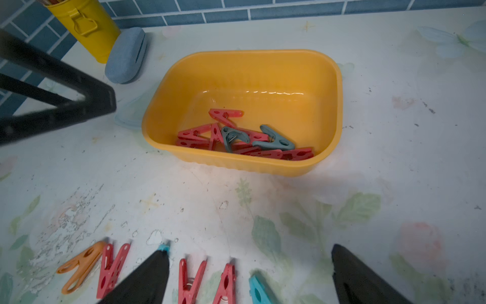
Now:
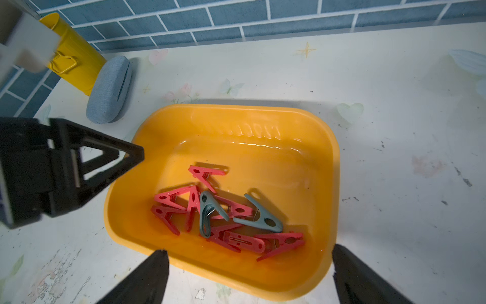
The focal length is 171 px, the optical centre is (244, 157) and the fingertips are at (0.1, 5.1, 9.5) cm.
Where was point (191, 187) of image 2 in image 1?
[212, 124]
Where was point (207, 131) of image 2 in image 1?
[224, 82]
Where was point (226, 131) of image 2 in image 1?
[241, 81]
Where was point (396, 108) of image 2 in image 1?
[379, 66]
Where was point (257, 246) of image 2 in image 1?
[276, 154]
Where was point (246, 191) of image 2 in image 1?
[260, 127]
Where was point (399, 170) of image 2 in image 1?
[383, 106]
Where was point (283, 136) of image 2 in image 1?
[292, 82]
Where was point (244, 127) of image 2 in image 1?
[259, 74]
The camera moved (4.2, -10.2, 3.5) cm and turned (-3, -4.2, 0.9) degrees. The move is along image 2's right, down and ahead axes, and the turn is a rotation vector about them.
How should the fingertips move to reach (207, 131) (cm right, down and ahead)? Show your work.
Same point in image 1: (224, 82)
Lens distortion: small, but non-square pixels can throw off triangulation
Depth ≈ 26.2 cm
Right of the camera ≈ -5.8 cm
Down from the camera ≈ -3.8 cm
From the fingertips = (right, down, depth) - fingertips = (-5.8, -3.8, 26.2) - (0.1, 5.1, 9.5) = (-5.9, -8.9, 16.7) cm
Between the fingers? no
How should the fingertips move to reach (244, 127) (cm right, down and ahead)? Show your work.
Same point in image 1: (259, 74)
Lens distortion: small, but non-square pixels can throw off triangulation
Depth ≈ 23.5 cm
Right of the camera ≈ 0.0 cm
Down from the camera ≈ -3.9 cm
From the fingertips = (right, down, depth) - fingertips = (0.0, -3.9, 23.5) - (0.1, 5.1, 9.5) = (-0.1, -9.0, 14.0) cm
Between the fingers? no
